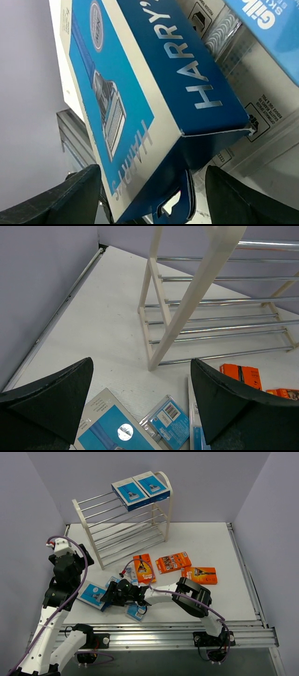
Depth estimate for the blue box at pixel (141, 87), please.
1) 5.4 centimetres 2) 10.8 centimetres

2

How much left-right adjustment before the fingers are lined up with the blue box at pixel (141, 87)?

0.2 centimetres left

